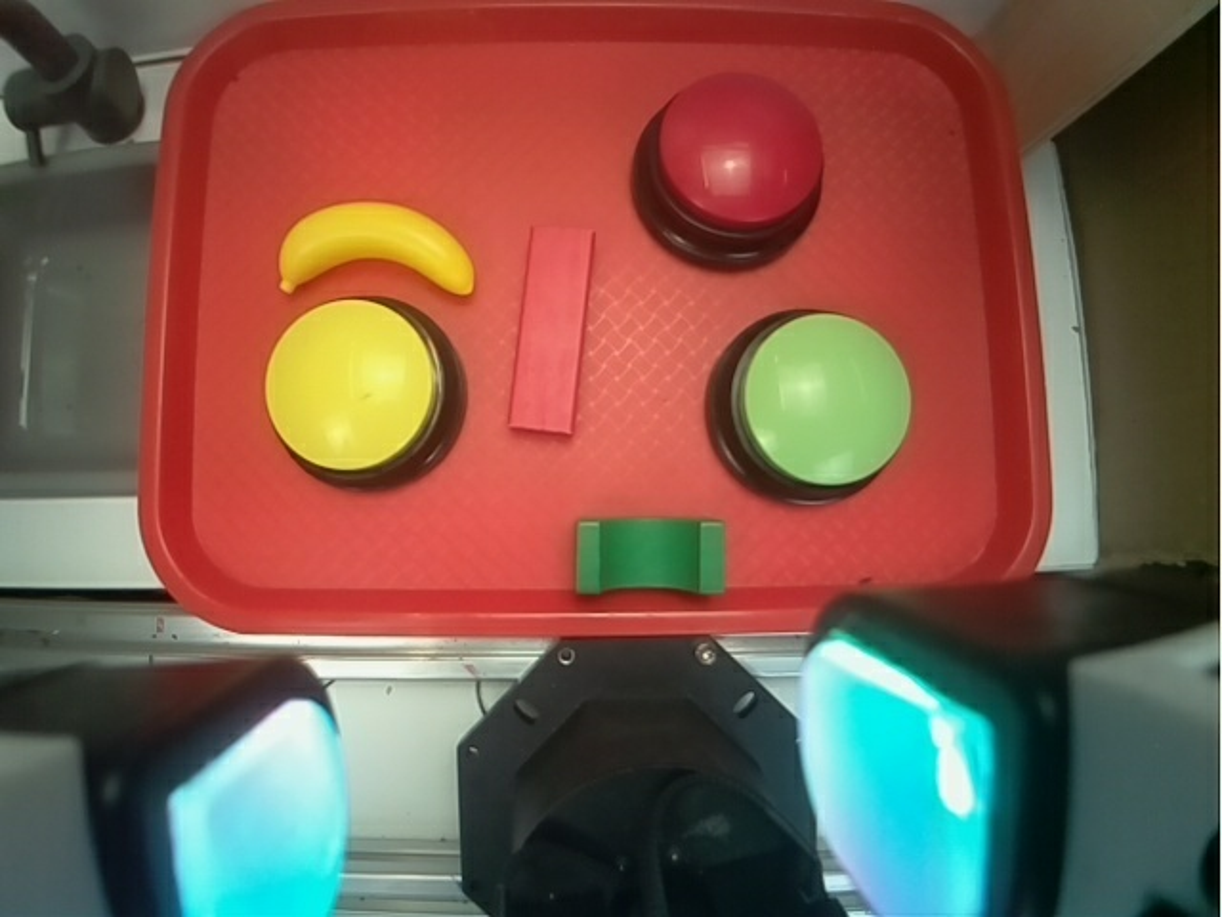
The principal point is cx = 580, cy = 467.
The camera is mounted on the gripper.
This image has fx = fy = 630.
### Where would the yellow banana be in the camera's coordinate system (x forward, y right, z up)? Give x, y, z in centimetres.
[27.4, -9.0, 9.8]

